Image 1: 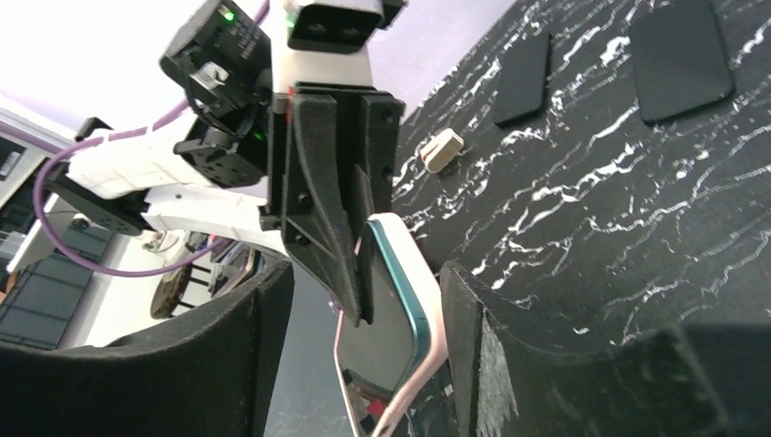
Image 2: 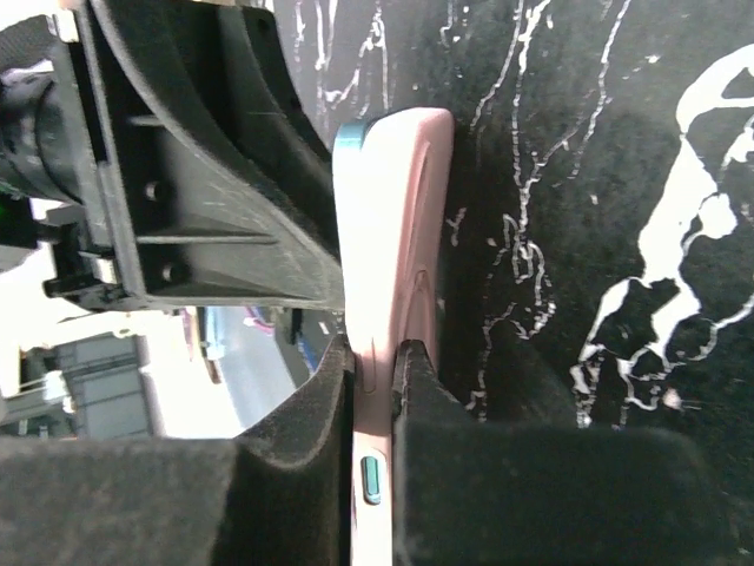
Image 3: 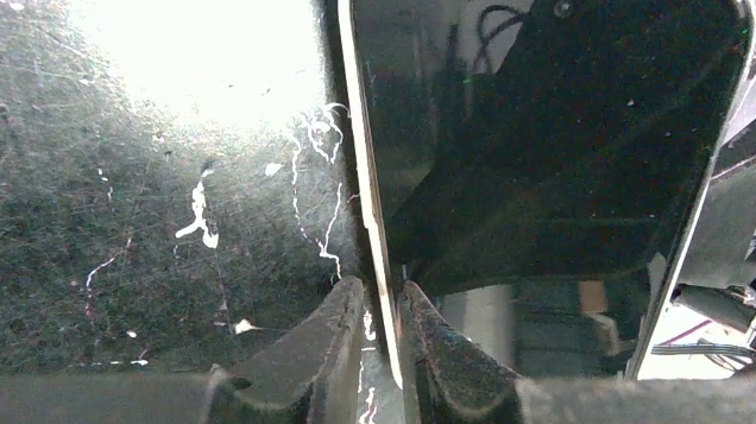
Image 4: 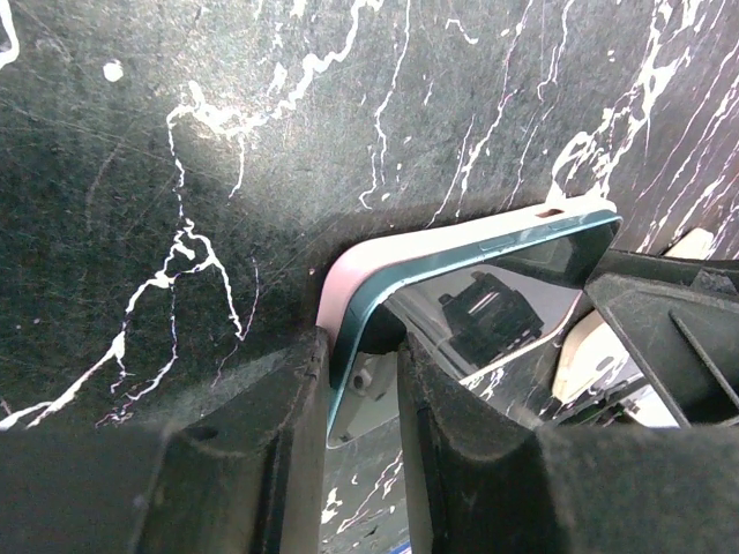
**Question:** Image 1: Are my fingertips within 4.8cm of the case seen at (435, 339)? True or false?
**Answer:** True.

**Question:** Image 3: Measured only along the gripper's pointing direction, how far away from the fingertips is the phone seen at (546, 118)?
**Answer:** I'd say 1.2cm.

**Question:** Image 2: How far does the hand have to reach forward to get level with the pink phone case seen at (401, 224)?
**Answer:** Estimated 1.1cm.

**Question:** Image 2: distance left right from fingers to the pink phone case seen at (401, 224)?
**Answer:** Something like 0.6cm to the right.

